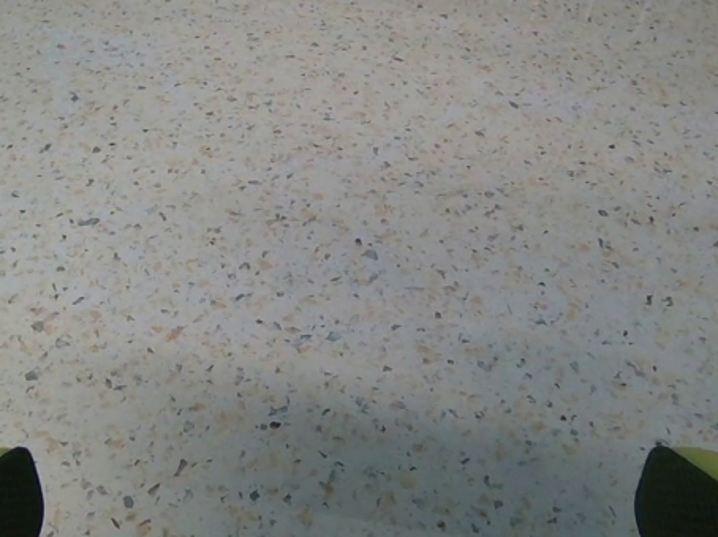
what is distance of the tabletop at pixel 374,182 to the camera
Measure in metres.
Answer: About 0.238 metres.
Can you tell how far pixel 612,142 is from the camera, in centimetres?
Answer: About 26.1 centimetres.
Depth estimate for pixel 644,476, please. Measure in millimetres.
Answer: About 95 millimetres.
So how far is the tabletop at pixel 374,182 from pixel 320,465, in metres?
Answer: About 0.111 metres.
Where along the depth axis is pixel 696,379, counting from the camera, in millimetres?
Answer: About 196 millimetres.
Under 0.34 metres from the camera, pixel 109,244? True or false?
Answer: True.
